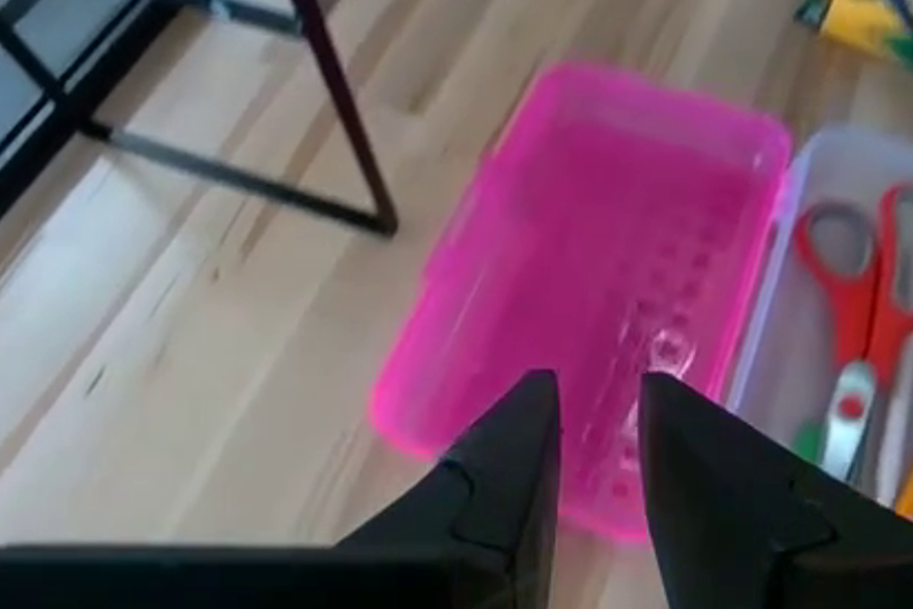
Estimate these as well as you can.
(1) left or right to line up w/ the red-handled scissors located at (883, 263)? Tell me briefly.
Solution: Looks like right.
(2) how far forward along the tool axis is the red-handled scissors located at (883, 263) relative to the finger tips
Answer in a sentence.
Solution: The red-handled scissors located at (883, 263) are 0.222 m ahead.
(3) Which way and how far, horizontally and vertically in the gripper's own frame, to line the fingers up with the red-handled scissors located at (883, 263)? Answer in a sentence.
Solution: The in-plane displacement from the gripper axis to the red-handled scissors located at (883, 263) amounts to 0.147 m right and 0.050 m down.
